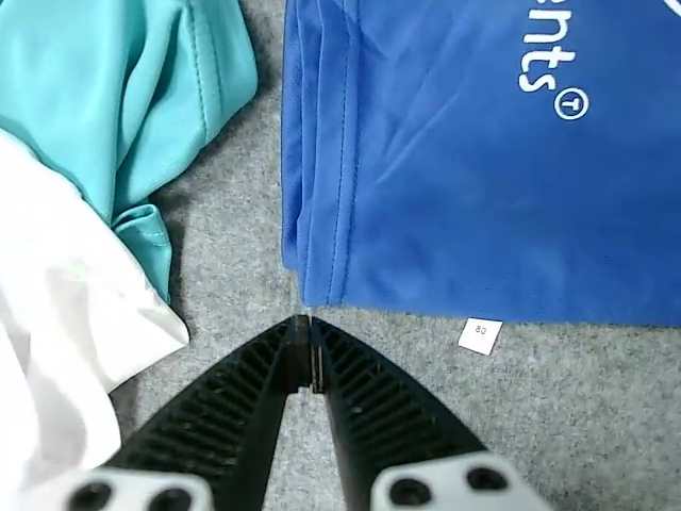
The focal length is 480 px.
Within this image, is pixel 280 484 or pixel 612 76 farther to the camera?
pixel 280 484

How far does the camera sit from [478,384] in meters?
0.214

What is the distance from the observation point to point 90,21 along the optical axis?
18.2cm

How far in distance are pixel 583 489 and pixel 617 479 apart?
0.015 meters

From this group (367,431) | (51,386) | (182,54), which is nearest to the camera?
(367,431)

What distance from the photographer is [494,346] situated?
21.0 centimetres

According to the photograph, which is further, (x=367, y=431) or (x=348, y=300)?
(x=348, y=300)

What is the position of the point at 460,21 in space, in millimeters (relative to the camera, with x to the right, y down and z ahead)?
(52, -89, 189)

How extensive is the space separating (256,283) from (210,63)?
0.313 feet

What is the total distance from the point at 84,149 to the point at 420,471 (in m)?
0.175

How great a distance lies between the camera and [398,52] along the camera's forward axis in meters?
0.194

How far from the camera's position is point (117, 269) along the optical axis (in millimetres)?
207

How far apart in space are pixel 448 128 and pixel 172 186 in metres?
0.124

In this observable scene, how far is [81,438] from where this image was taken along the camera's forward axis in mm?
223

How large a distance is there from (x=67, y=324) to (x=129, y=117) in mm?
94

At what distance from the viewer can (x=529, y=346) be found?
20.8 cm

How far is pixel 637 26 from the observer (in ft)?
0.591

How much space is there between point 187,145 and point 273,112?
41 mm

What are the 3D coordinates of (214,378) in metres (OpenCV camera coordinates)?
(-0.025, 0.027, 0.105)

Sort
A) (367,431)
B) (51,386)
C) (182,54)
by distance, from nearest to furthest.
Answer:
(367,431) → (182,54) → (51,386)

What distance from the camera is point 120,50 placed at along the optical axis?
0.589 feet

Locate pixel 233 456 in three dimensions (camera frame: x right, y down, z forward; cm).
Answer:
(-1.6, 3.5, 8.3)
